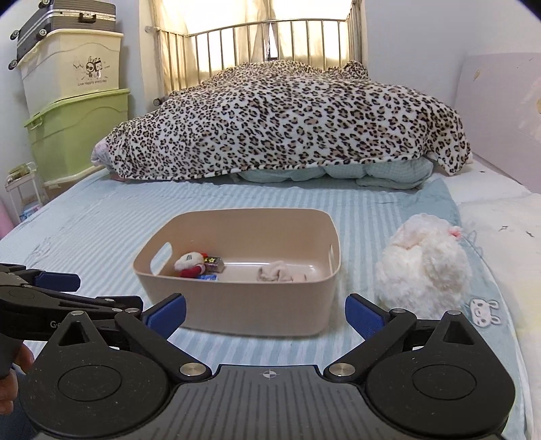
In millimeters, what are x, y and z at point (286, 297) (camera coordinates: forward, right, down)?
(291, 19, 71)

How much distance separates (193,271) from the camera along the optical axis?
1.381 feet

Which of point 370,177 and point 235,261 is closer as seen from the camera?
point 235,261

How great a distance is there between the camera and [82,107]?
975 mm

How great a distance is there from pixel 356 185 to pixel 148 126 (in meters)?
0.871

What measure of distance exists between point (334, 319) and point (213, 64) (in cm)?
223.4

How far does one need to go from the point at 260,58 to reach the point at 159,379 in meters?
2.234

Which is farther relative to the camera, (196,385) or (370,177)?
(370,177)

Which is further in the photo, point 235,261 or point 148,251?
point 235,261

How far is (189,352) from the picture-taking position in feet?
1.079

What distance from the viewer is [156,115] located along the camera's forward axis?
94.1cm

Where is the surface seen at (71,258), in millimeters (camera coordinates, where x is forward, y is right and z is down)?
(523, -534, 57)

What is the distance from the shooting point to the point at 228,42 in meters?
1.650

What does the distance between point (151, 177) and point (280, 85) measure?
24.71 inches

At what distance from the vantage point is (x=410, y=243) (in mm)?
391

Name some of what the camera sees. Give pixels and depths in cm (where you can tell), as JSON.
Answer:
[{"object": "crumpled pale cloth", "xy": [278, 272], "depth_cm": 36.9}, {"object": "fluffy white plush", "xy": [422, 267], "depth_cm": 32.5}, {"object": "leopard-print blanket", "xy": [287, 118], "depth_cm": 72.8}, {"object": "wall panel", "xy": [500, 118]}, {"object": "small dark packet", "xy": [213, 263], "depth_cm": 48.1}, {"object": "beige plastic bin", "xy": [256, 304], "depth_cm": 30.1}]

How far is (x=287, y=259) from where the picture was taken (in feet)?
1.611

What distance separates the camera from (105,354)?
0.181ft
